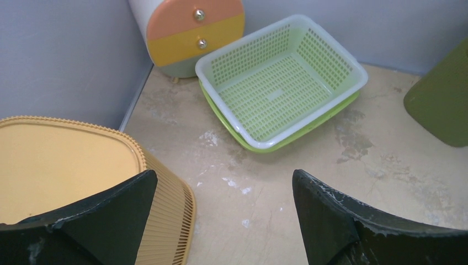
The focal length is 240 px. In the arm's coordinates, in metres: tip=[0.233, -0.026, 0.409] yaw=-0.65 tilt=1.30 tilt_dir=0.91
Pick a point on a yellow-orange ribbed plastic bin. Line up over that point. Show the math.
Yellow-orange ribbed plastic bin: pixel (54, 148)
Going straight down, the gripper lands at: (222, 229)
Offset right in the picture ~ -0.180 m
Offset up in the picture ~ 0.052 m
Picture right, in the arm's axes = (cos(yaw), sin(yaw)) = (cos(-0.65), sin(-0.65)) = (0.796, -0.605)
Picture up, in the arm's axes = (-sin(yaw), cos(yaw)) = (0.605, 0.796)
Move = offset right * picture right + offset up * picture up = -0.180 * (0.796, -0.605) + 0.052 * (0.605, 0.796) = (-0.112, 0.150) m
Target = tip + move = (0.233, -0.026) + (-0.112, 0.150) = (0.121, 0.124) m
Distance to move = sqrt((-0.112)**2 + 0.150**2) = 0.187 m
Lined up to begin with (within 0.02 m)? 0.187 >= 0.02, so no
